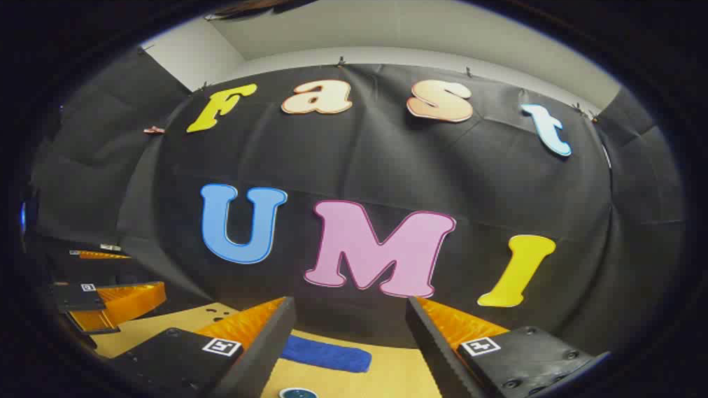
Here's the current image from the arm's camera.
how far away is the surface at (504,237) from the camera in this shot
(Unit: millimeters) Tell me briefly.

The camera sees the surface at (504,237) at a depth of 462 mm.

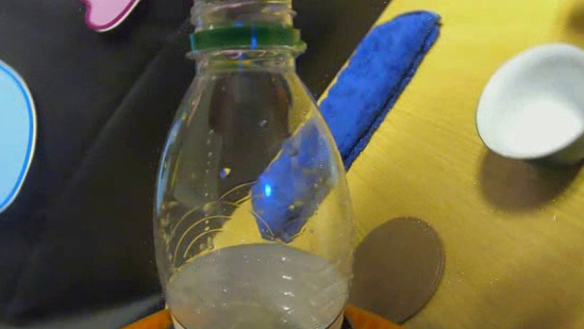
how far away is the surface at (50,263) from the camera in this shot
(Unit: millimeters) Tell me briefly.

The camera sees the surface at (50,263) at a depth of 490 mm.

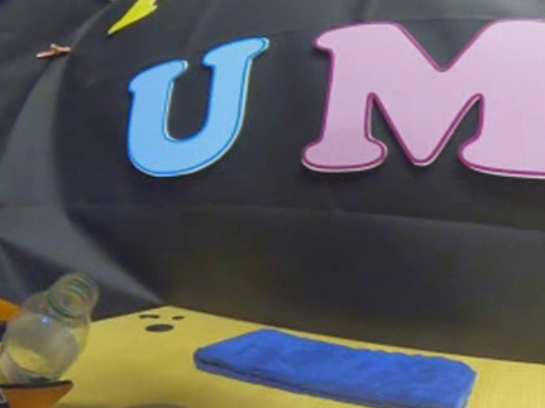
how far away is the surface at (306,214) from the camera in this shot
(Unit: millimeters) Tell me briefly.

The camera sees the surface at (306,214) at a depth of 568 mm.

